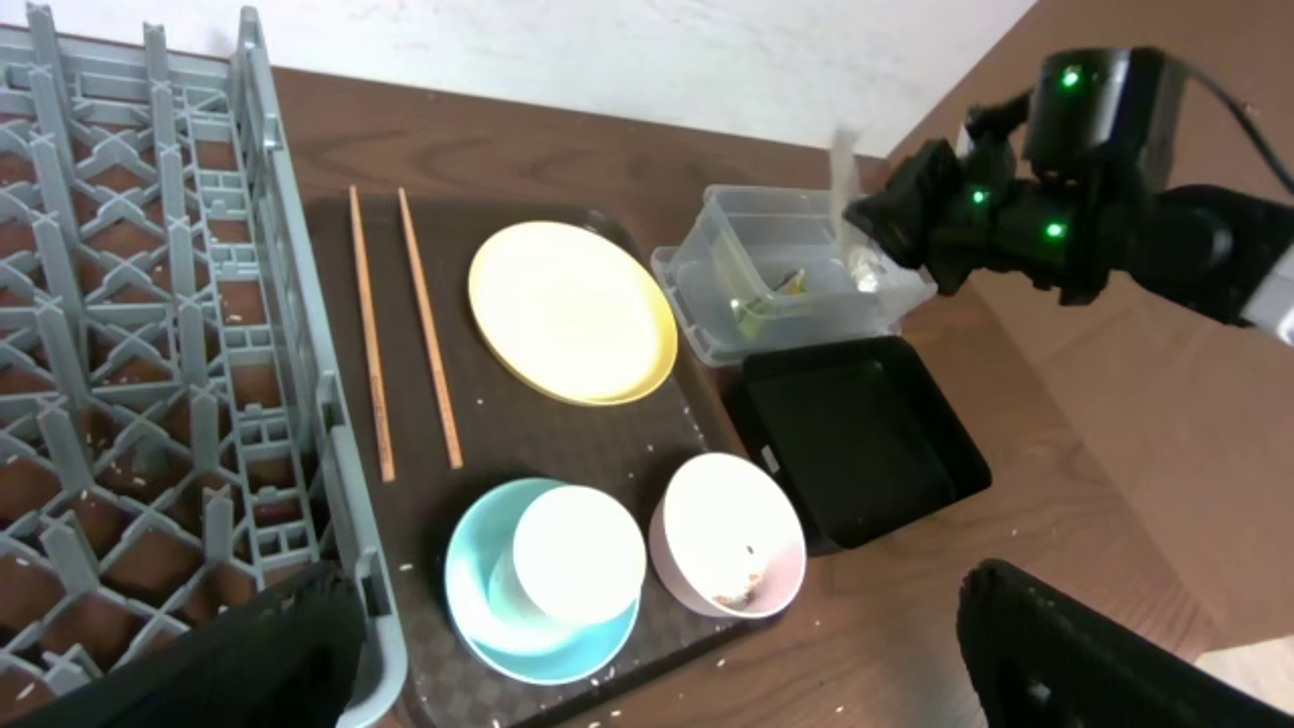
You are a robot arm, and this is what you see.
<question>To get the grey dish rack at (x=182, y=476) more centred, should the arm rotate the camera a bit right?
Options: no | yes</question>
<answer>no</answer>
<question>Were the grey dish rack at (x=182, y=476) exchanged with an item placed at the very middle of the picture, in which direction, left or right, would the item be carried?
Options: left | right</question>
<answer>left</answer>
